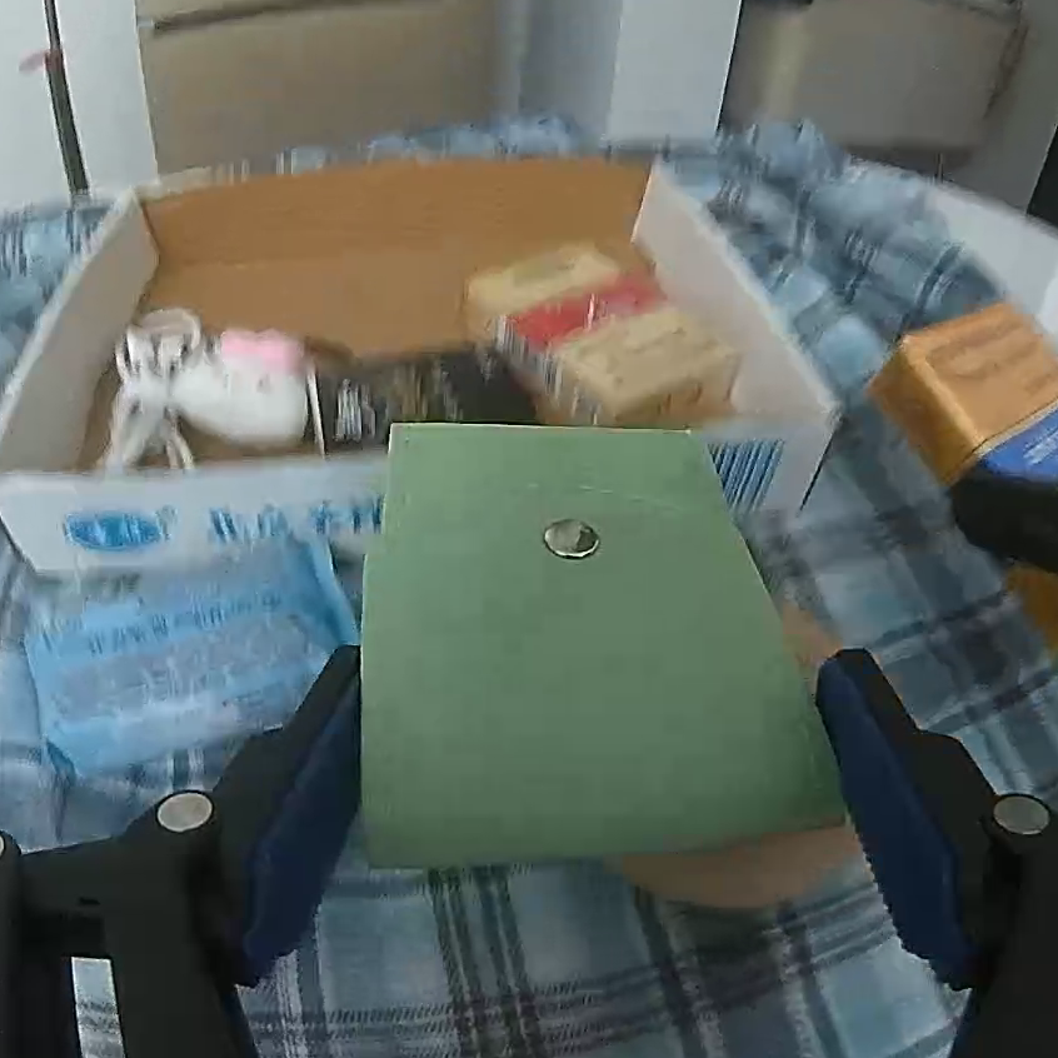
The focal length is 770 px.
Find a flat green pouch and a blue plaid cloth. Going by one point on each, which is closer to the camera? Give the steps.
Flat green pouch: at (579, 740), depth ≈ 10.6 cm
Blue plaid cloth: at (479, 991), depth ≈ 12.7 cm
Depths: 10.6 < 12.7
Closer to the camera: flat green pouch
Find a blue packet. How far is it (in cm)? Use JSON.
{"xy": [179, 665], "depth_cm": 14.3}
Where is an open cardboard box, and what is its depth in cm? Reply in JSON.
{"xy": [166, 522], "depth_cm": 17.5}
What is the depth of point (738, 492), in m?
0.22
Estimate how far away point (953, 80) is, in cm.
148.8
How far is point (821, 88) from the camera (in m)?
1.39
